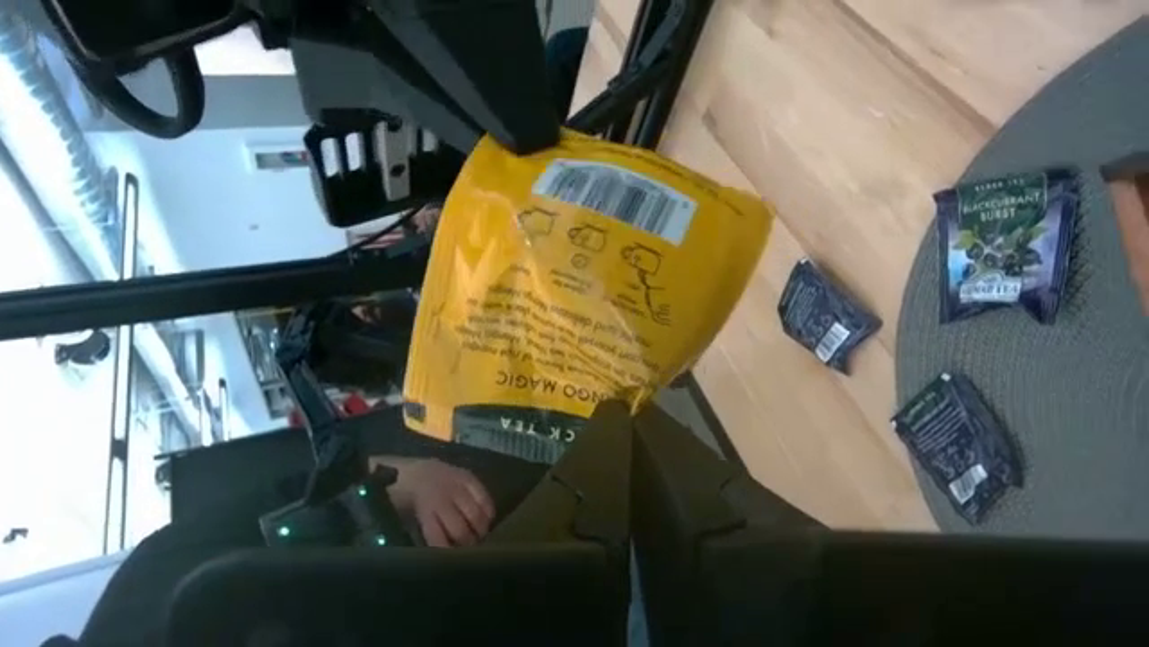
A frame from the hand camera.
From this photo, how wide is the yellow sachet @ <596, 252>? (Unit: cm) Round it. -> about 6 cm
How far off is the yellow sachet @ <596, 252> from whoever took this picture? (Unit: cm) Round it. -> about 11 cm
